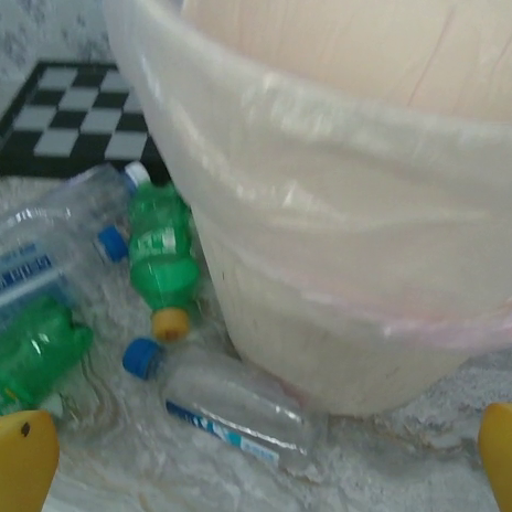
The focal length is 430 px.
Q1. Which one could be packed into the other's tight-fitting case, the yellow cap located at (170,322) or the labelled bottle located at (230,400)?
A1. the yellow cap

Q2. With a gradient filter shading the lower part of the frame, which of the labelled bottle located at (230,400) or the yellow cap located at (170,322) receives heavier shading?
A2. the labelled bottle

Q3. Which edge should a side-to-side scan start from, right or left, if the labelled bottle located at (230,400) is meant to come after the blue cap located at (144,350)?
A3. left

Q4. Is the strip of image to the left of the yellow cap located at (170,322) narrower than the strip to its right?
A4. yes

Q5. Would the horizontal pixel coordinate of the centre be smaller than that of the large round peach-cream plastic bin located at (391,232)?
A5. yes

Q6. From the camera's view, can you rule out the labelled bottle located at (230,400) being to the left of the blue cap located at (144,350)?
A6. yes

